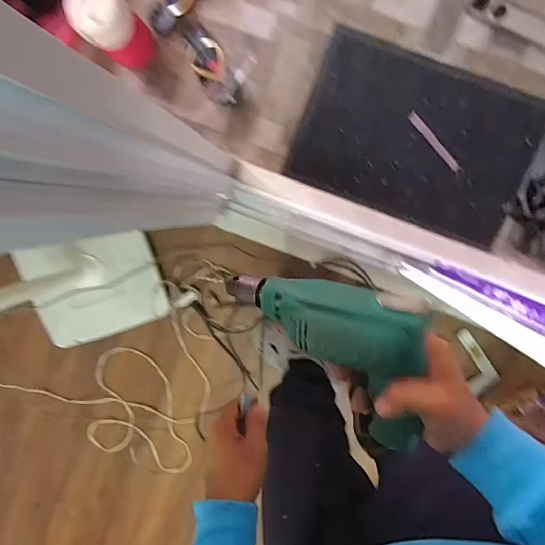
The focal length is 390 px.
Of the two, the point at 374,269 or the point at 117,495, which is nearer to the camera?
the point at 374,269

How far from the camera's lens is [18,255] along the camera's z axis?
3.674 feet

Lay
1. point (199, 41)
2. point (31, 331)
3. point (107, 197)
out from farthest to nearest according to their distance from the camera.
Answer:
point (31, 331), point (199, 41), point (107, 197)

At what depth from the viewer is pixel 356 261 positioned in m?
1.036

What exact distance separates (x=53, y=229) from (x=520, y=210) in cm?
108.4

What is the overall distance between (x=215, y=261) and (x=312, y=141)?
0.424 metres

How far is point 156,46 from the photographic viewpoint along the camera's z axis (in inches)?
41.59

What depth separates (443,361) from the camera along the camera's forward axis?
1.118ft

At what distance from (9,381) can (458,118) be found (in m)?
1.513

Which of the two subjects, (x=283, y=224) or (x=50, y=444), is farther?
(x=50, y=444)

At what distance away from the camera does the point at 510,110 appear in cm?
103.0

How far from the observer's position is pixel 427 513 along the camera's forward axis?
48.4 cm

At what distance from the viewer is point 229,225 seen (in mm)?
1030

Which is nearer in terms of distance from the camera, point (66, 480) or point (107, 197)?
point (107, 197)

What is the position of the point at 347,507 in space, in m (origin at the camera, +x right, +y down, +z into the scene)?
(0.098, 0.307, 0.516)

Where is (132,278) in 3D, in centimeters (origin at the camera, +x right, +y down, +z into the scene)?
(-38.3, 1.7, 107.7)

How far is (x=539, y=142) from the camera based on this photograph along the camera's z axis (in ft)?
3.372

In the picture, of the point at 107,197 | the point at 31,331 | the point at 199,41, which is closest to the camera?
the point at 107,197

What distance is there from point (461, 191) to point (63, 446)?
1.446 metres

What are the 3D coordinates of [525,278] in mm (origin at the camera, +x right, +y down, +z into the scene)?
(670, 15, 1050)

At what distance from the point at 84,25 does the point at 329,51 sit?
57.6cm

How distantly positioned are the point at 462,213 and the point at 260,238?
0.559m

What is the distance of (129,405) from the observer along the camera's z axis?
1.242m
